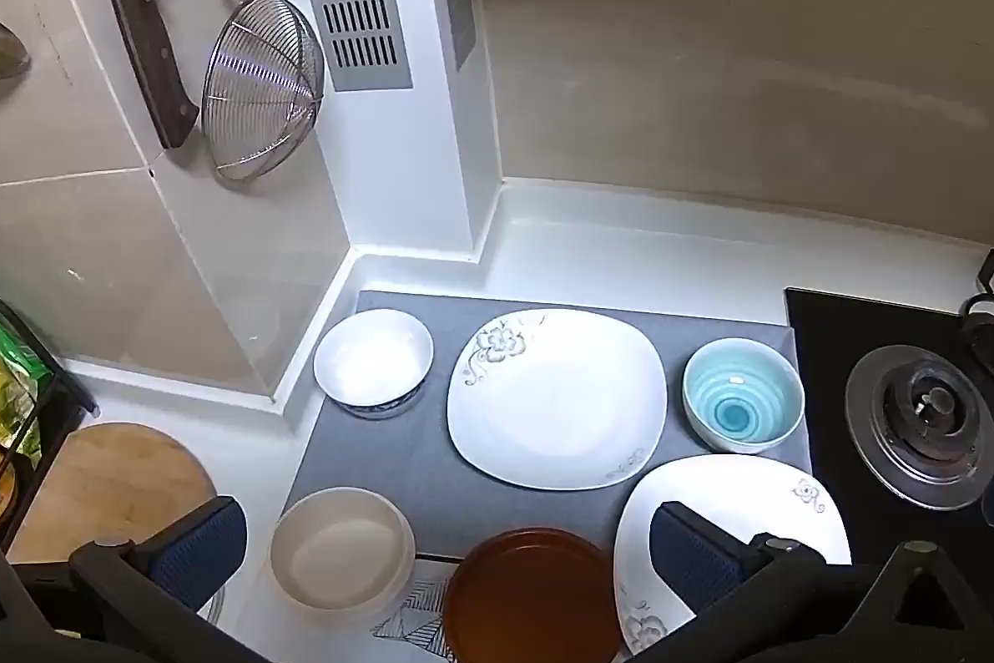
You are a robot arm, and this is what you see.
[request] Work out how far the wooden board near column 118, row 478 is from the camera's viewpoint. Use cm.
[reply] 61.0 cm, roughly.
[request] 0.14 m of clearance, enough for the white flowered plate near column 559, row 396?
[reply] no
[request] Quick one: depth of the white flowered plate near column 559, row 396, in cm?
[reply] 61.8 cm.
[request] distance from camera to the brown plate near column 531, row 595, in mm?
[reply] 500 mm.
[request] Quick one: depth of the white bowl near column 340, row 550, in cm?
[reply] Maybe 54.5 cm.
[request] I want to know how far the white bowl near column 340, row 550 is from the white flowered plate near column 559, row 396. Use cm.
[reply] Roughly 25.7 cm in a straight line.
